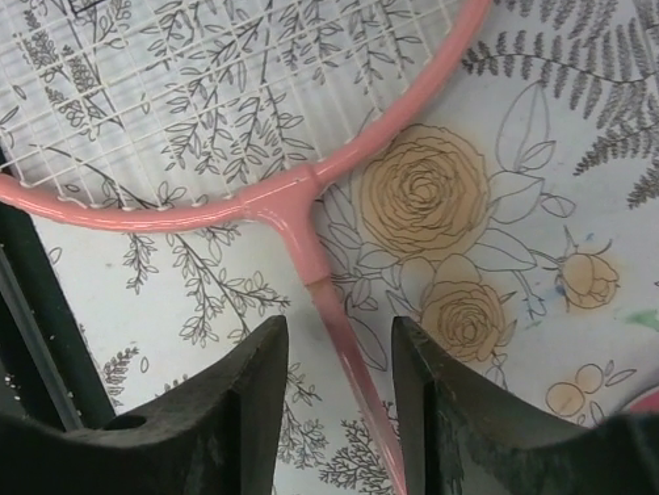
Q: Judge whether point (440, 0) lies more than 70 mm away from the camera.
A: yes
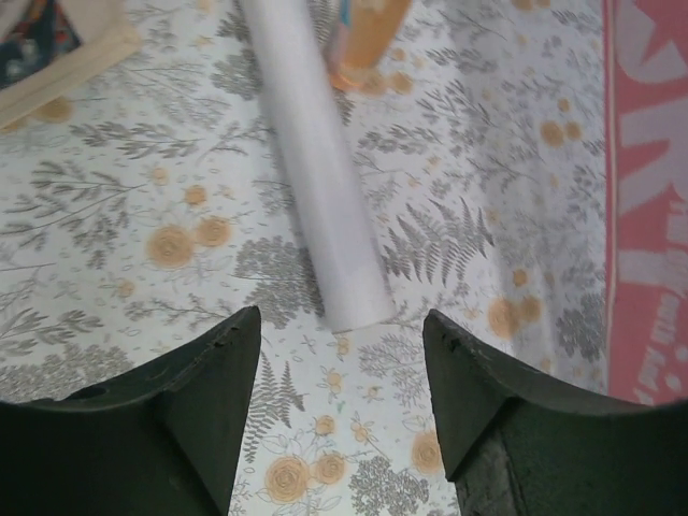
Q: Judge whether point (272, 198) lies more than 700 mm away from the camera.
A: no
